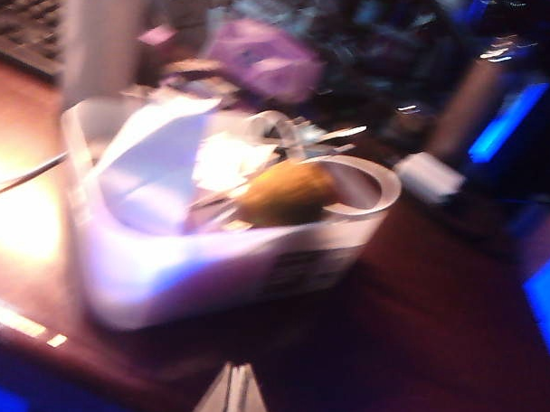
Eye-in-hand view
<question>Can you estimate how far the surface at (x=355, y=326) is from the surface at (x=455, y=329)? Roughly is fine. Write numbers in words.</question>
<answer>Eleven centimetres</answer>
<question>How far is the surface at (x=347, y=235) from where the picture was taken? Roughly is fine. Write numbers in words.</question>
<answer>Thirty-one centimetres</answer>
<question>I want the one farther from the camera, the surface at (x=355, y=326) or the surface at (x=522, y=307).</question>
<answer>The surface at (x=522, y=307)</answer>
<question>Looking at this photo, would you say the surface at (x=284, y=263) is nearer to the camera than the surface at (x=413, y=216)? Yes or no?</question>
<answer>Yes</answer>
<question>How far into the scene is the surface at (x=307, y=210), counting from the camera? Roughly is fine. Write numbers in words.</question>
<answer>Twenty-nine centimetres</answer>
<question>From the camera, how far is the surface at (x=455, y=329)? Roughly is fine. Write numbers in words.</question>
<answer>Thirty-eight centimetres</answer>
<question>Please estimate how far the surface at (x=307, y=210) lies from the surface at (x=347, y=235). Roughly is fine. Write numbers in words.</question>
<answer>Four centimetres</answer>
